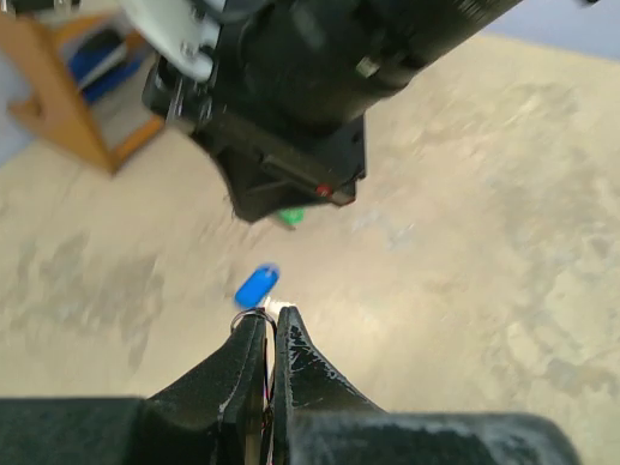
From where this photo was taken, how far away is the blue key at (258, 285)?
about 403 millimeters
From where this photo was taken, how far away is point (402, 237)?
about 424 millimeters
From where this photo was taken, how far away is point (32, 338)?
about 397 millimeters
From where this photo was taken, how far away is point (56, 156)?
about 548 millimeters
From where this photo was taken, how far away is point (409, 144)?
about 499 millimeters
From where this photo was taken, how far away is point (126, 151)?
about 513 millimeters
